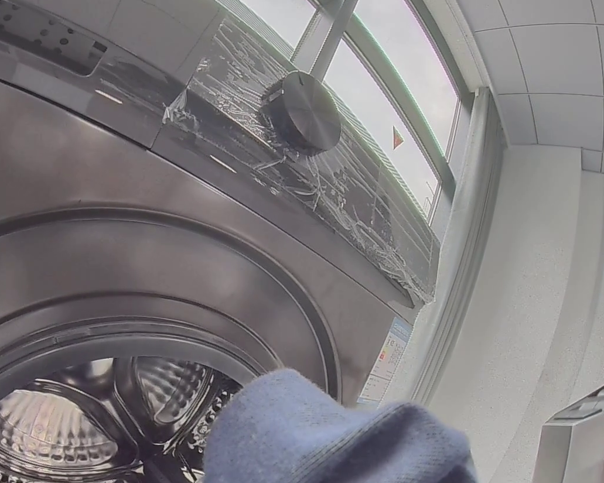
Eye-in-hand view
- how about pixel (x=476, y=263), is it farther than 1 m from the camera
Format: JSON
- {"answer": true}
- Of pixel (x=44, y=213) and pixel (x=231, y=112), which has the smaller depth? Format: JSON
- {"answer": "pixel (x=44, y=213)"}
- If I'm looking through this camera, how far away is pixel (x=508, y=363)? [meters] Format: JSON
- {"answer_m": 1.963}
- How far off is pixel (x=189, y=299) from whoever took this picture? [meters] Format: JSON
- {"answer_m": 0.186}
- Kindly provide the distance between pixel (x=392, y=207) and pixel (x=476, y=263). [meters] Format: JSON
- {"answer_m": 2.334}
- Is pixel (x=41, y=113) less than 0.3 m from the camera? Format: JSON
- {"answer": true}
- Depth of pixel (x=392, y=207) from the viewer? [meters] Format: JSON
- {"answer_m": 0.317}
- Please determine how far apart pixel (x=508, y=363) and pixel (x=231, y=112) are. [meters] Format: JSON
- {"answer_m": 2.547}
